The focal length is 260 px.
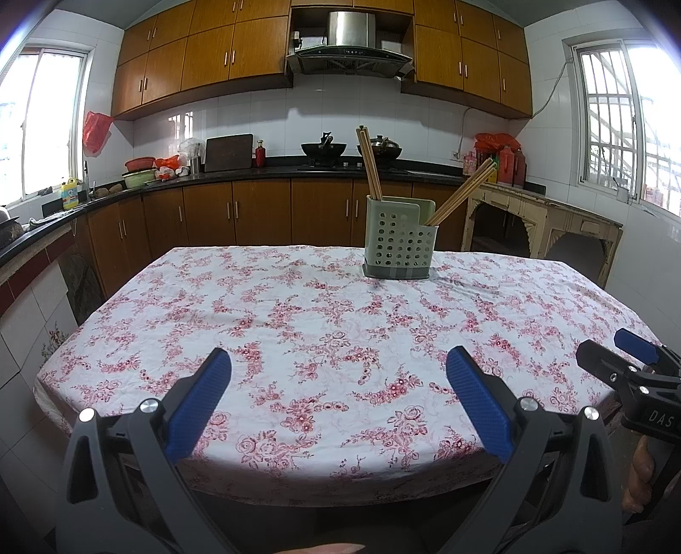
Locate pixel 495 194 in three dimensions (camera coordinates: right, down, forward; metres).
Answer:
(0.856, -0.463, 1.203)

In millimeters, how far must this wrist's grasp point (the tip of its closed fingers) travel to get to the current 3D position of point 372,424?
129

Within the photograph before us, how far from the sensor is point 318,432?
200 millimetres

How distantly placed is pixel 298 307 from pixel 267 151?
1936 millimetres

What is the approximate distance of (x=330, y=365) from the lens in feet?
0.916

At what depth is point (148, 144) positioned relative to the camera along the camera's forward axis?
175.0 cm

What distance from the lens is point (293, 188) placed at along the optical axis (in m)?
1.524

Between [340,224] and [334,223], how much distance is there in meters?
0.038

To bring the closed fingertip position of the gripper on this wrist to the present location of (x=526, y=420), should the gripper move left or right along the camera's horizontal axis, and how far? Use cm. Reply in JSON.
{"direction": "right", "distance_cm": 5.8}

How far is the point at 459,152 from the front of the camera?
6.396ft

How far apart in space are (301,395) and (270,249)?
42.3 centimetres

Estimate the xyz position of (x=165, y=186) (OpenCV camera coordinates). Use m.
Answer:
(-1.202, -0.634, 1.433)

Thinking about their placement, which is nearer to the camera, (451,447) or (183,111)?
(451,447)

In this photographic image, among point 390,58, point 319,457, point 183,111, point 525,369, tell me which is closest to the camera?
point 319,457

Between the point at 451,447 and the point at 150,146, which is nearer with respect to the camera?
the point at 451,447

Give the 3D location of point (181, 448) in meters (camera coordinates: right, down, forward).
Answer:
(-0.053, 0.058, 0.063)

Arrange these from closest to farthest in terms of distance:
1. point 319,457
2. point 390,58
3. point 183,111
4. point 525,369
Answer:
point 319,457, point 525,369, point 390,58, point 183,111

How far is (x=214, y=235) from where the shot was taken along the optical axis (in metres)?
1.612

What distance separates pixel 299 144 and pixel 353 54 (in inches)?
33.95

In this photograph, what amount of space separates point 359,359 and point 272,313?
5.82 inches

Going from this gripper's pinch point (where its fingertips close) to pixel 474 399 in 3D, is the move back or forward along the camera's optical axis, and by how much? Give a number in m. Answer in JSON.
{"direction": "back", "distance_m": 0.046}

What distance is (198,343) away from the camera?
0.291m

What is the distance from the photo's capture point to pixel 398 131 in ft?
6.175

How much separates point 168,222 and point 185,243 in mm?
205

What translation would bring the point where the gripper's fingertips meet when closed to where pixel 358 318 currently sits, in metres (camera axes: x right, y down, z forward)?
(0.027, 0.021, 0.236)

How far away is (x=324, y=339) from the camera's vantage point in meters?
0.320

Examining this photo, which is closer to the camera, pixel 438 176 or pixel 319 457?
pixel 319 457
